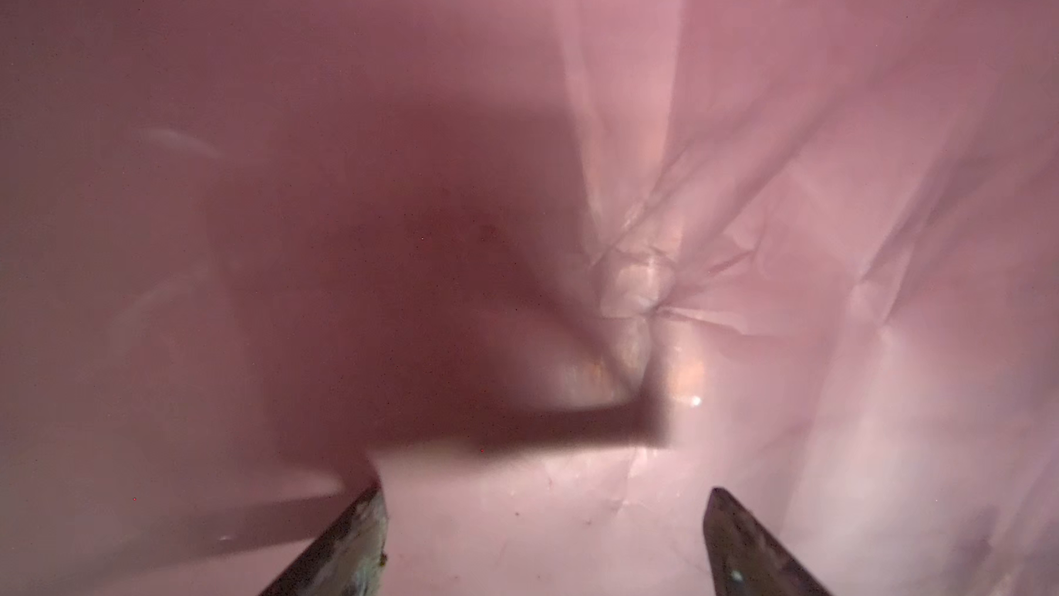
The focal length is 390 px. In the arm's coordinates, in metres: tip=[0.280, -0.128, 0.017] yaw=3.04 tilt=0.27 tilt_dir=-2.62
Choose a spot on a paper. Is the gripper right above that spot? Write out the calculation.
Paper: at (793, 158)
Going straight down, the gripper lands at: (533, 476)
Error right in the image ~ 0.061 m
Error up in the image ~ 0.075 m
Image right, in the arm's axes = (cos(yaw), sin(yaw)) = (cos(3.04), sin(3.04)) = (-0.995, 0.101)
Image up, in the arm's axes = (-sin(yaw), cos(yaw)) = (-0.101, -0.995)
Move = error right * image right + error up * image up = 0.061 * (-0.995, 0.101) + 0.075 * (-0.101, -0.995) = (-0.068, -0.068) m
Target = tip + move = (0.280, -0.128) + (-0.068, -0.068) = (0.212, -0.196) m
Length of the move = sqrt((-0.068)**2 + (-0.068)**2) = 0.096 m
Lined up (within 0.02 m)? 0.096 >= 0.02, so no
